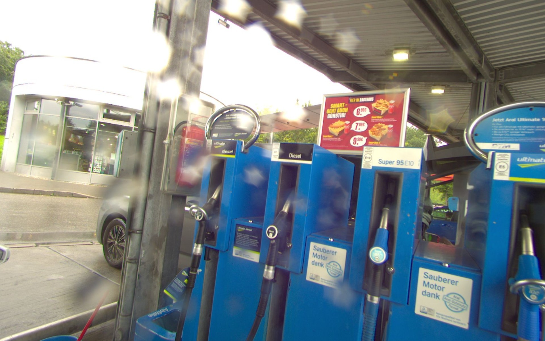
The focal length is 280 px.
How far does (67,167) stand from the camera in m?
13.3

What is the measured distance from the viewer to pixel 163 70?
2.02 meters

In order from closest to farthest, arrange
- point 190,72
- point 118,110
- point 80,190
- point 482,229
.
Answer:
point 482,229, point 190,72, point 80,190, point 118,110

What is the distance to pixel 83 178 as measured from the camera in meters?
13.0

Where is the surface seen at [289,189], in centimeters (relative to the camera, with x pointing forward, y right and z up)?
(184, 11, -8)

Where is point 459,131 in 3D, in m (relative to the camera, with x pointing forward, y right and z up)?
(13.88, 9.20, 2.23)

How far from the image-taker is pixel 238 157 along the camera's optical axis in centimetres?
146

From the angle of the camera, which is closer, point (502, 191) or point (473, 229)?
point (502, 191)

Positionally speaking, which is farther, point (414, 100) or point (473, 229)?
point (473, 229)

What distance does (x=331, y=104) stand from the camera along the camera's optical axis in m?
1.33

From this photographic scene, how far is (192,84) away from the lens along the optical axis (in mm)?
1965

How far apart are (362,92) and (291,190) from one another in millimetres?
761

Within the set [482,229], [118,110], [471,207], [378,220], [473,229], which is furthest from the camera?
[118,110]

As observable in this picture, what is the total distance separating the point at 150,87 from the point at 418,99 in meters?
1.76

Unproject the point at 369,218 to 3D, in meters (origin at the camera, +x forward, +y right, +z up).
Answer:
(2.33, 0.79, -0.32)

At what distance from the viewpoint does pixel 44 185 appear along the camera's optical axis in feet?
33.7

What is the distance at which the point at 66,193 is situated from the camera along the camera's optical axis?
9464 millimetres

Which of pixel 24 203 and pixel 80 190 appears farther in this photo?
pixel 80 190

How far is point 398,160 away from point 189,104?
1406 millimetres

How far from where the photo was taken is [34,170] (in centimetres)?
1319

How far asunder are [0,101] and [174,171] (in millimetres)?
43777

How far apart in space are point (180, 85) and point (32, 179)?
13.6m

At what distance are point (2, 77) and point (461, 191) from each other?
45.8m
